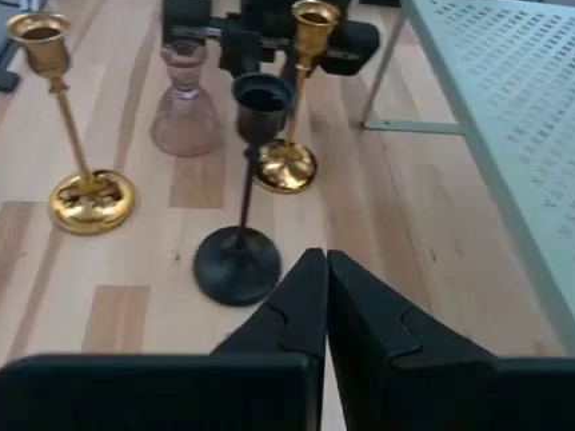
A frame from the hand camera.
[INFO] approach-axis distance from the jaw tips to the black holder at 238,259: 19.5 cm.
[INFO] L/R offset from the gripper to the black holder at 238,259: Left: 4.7 cm.
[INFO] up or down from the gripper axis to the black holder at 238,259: Down.
